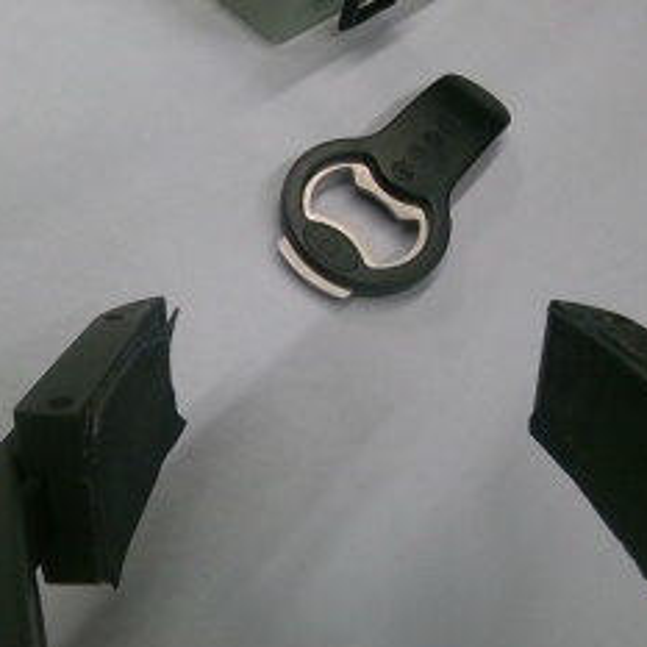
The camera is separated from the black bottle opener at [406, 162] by 0.171 meters.
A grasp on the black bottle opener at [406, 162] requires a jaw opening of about 0.040 meters.
